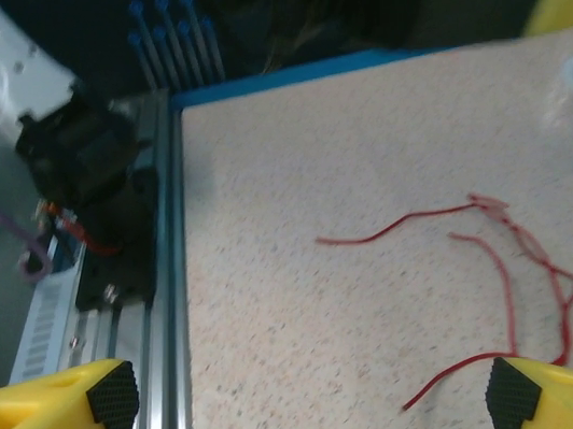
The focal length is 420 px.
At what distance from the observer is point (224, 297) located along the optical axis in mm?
374

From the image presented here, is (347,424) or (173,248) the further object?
(173,248)

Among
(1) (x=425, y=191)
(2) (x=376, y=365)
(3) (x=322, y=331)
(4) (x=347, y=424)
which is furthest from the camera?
(1) (x=425, y=191)

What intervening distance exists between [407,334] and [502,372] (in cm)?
25.0

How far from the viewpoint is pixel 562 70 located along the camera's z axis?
14.50 inches

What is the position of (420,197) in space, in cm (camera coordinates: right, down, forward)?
(13.8, -1.8, 42.7)

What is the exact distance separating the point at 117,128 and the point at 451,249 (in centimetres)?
31.2

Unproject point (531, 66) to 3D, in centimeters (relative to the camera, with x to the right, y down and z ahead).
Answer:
(34.3, -20.9, 57.6)

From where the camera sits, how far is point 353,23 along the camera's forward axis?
0.438 ft

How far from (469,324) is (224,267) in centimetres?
21.9

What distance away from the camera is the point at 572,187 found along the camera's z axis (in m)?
0.405

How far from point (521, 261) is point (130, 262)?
356mm

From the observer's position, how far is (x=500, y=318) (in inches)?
12.57

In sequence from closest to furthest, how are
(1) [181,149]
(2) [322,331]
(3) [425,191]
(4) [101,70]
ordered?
(2) [322,331]
(3) [425,191]
(1) [181,149]
(4) [101,70]

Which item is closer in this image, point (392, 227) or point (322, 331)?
point (322, 331)

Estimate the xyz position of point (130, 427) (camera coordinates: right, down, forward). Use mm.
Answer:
(-35, 48, 94)

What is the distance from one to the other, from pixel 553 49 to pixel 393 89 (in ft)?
0.819

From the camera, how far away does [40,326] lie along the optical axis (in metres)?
0.382

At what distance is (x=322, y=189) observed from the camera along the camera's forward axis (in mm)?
458

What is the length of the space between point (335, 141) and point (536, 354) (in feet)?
1.041

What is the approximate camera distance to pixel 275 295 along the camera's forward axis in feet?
1.208

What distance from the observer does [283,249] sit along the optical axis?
40.4 cm

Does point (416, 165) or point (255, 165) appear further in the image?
point (255, 165)
